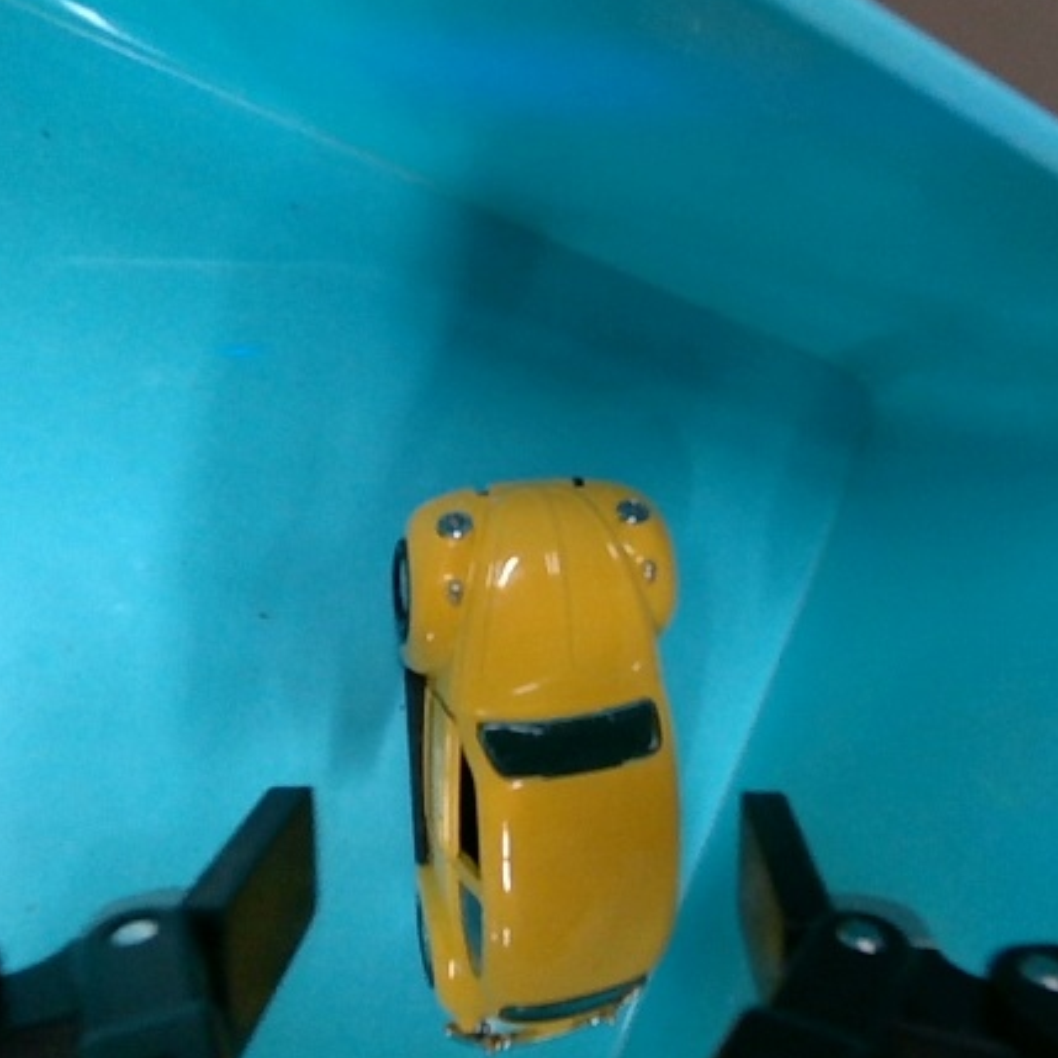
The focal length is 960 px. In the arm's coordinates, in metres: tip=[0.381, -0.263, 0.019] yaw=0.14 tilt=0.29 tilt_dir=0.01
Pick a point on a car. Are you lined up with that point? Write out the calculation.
Car: at (546, 750)
Going straight down, the gripper lands at: (534, 832)
Gap right in the image ≈ 0.000 m
Gap up in the image ≈ 0.019 m
Image right, in the arm's axes = (cos(yaw), sin(yaw)) = (cos(0.14), sin(0.14)) = (0.990, 0.140)
Image up, in the arm's axes = (-sin(yaw), cos(yaw)) = (-0.140, 0.990)
Move = gap right · image right + gap up · image up = 0.000 · (0.990, 0.140) + 0.019 · (-0.140, 0.990) = (-0.003, 0.019) m
Goal = tip + move = (0.381, -0.263) + (-0.003, 0.019) = (0.378, -0.244) m
Distance to move = √((-0.003)² + 0.019²) = 0.019 m
Lined up (within 0.02 m)? 0.019 < 0.02, so yes
